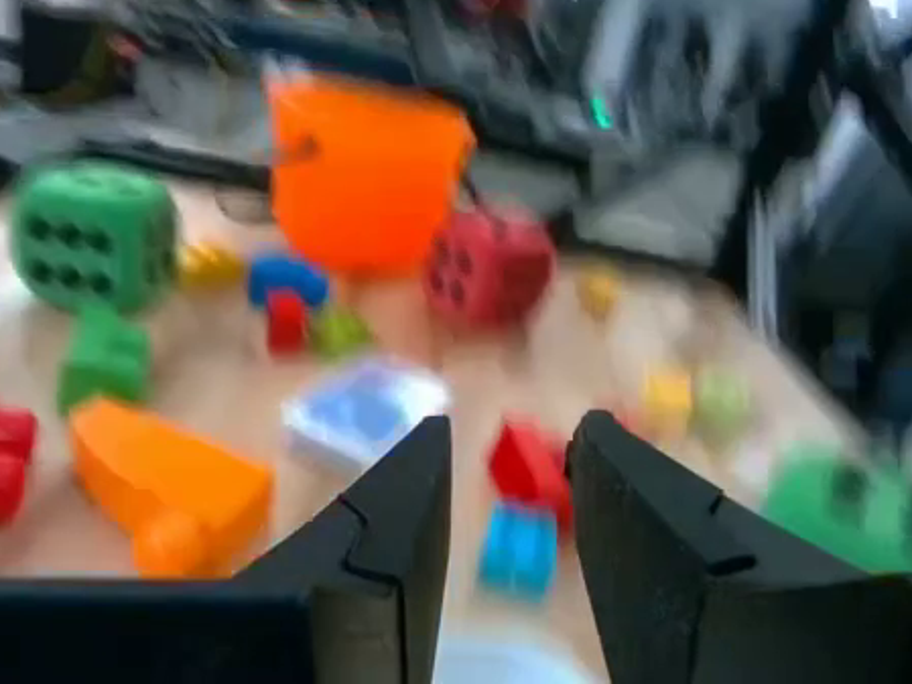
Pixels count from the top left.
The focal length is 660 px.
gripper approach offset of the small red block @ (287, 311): 0.309 metres
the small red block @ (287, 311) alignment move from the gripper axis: 0.116 metres left / 0.083 metres down
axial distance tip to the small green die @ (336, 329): 0.320 metres
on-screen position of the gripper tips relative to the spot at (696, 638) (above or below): above
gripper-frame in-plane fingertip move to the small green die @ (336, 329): 0.087 metres left / 0.099 metres down
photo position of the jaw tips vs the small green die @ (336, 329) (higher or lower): lower
